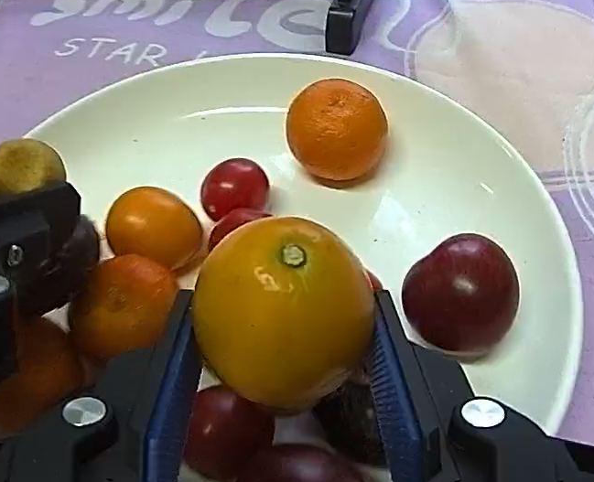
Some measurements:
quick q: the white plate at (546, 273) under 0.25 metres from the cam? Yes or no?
yes
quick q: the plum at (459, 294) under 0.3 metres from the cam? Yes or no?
yes
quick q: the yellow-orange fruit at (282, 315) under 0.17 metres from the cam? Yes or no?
yes
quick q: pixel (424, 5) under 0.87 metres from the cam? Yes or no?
yes
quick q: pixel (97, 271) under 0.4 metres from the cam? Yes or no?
yes
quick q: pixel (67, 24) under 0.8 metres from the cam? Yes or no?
yes
